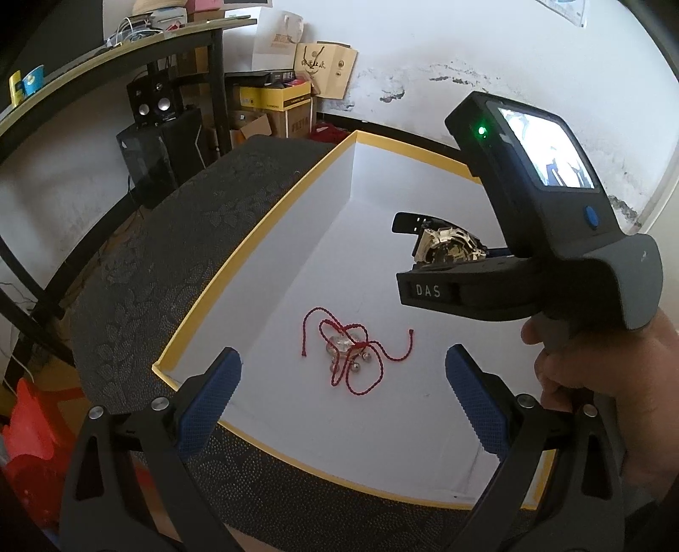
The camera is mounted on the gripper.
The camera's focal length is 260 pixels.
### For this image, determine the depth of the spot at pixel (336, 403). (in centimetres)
Looks like 20.4 centimetres.

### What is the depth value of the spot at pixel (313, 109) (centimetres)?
It's 126.3 centimetres away.

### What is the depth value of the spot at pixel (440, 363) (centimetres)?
Estimated at 23.2 centimetres.

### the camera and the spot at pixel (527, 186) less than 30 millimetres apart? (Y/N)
N

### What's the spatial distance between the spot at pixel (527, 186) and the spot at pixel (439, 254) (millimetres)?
Approximately 134 millimetres.

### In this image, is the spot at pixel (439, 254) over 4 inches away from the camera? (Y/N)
Y

